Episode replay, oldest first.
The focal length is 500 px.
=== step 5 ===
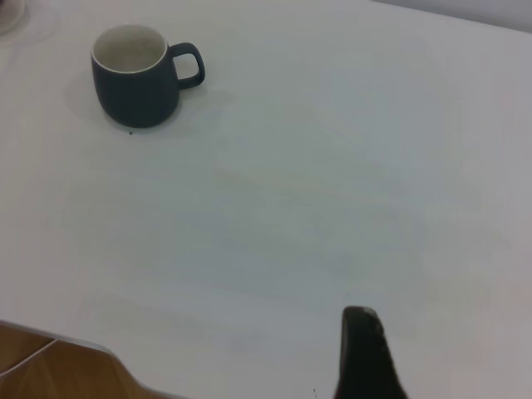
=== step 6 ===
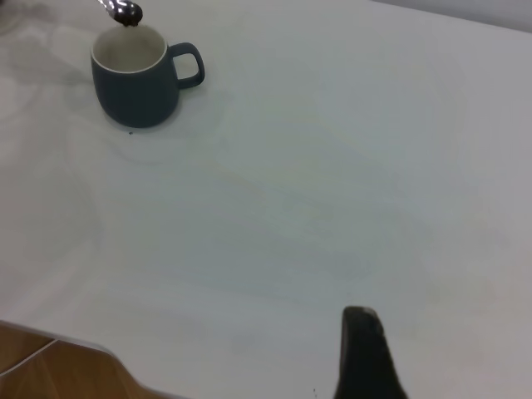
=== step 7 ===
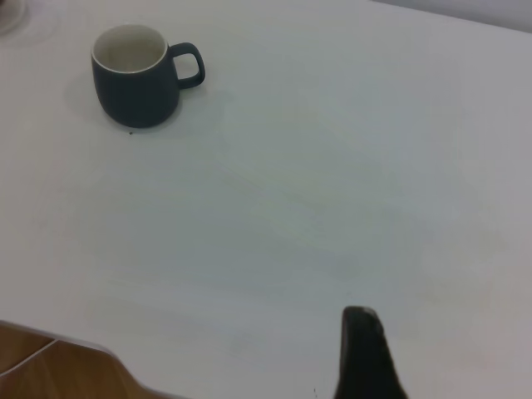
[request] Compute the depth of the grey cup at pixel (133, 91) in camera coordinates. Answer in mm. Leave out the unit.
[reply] 541
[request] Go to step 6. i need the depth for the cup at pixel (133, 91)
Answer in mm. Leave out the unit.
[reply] 541
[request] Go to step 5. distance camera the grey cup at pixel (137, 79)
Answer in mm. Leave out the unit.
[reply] 530
